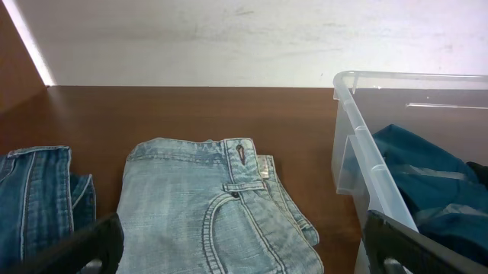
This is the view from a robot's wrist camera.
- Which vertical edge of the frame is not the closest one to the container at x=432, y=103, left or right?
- left
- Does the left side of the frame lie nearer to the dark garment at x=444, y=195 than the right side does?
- no
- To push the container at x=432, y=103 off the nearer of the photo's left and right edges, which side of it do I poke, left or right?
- left
